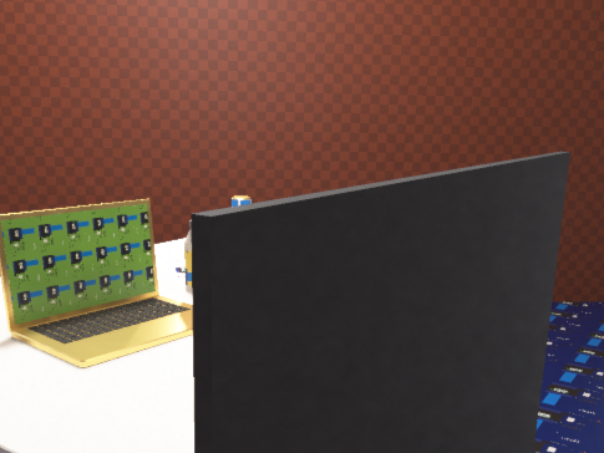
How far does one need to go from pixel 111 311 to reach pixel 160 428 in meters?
0.463

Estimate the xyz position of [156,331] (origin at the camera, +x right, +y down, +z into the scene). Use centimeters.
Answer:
(-24.3, 17.5, 111.9)

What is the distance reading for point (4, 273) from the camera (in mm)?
1096

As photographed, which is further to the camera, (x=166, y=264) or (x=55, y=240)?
(x=166, y=264)

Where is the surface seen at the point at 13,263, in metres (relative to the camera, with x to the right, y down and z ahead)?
(-0.474, 0.060, 1.107)

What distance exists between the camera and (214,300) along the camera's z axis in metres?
0.532

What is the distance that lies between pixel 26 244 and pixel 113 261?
0.576 feet

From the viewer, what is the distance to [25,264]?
3.686 feet

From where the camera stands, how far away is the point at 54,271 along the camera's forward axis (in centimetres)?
116.4

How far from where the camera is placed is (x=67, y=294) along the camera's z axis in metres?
1.184

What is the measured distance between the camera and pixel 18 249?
1.114 metres

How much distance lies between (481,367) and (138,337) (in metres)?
0.582

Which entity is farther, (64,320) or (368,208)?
(64,320)

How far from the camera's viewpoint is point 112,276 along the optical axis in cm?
125.7

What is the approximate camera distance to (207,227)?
52.1cm

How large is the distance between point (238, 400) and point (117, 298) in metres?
0.751
